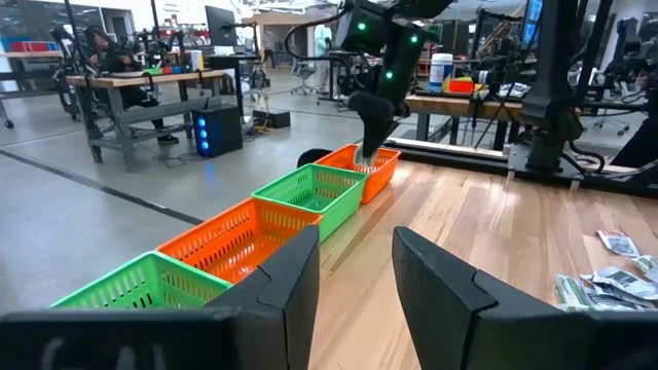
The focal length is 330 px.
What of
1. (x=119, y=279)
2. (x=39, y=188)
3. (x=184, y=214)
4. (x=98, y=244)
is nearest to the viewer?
(x=119, y=279)

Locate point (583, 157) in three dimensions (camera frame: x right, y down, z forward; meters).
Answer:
(0.522, -0.063, 0.682)

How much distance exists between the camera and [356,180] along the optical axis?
525 millimetres

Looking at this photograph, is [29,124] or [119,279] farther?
[29,124]

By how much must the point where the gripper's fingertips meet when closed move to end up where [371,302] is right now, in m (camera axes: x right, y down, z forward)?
(0.031, 0.098, 0.231)

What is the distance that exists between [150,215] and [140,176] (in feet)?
2.75

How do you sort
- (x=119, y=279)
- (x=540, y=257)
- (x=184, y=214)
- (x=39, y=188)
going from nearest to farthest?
(x=119, y=279), (x=540, y=257), (x=184, y=214), (x=39, y=188)

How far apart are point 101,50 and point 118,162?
103.1cm

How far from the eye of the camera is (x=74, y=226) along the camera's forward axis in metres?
2.12

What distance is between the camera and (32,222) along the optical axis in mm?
2164

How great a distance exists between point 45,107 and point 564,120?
6854 millimetres

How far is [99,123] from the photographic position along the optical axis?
10.812 ft

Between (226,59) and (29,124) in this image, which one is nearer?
(226,59)

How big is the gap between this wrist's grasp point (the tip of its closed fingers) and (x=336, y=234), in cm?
35.7

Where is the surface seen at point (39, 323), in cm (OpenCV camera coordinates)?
(-3.0, 1.4, 3.4)

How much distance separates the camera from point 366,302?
1.122 feet

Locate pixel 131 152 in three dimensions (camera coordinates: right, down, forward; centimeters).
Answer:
(-184.1, -32.7, 304.3)

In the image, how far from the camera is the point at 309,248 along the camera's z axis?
87mm

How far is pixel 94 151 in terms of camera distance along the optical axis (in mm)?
3241

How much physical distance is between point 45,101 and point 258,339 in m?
7.34

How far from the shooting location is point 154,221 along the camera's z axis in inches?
85.87

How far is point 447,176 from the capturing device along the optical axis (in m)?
0.67

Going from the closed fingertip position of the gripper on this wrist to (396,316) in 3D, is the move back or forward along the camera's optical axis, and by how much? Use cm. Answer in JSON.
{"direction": "forward", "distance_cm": 21.4}

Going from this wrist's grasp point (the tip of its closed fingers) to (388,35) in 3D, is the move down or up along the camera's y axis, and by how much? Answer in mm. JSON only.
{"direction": "up", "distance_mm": 239}

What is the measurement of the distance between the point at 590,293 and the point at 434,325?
0.37 m

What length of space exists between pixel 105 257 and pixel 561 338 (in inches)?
86.99
